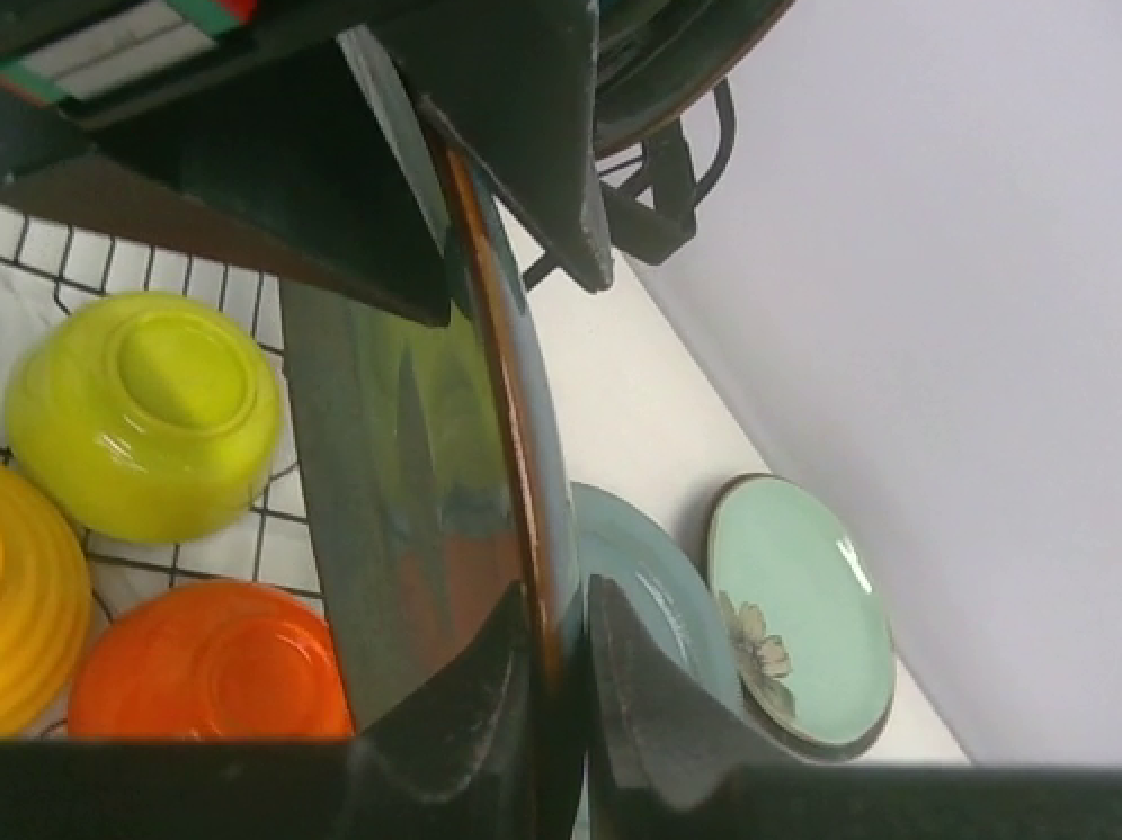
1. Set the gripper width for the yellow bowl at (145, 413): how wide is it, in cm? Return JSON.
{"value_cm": 10.1}
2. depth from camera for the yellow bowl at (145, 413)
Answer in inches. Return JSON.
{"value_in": 13.4}
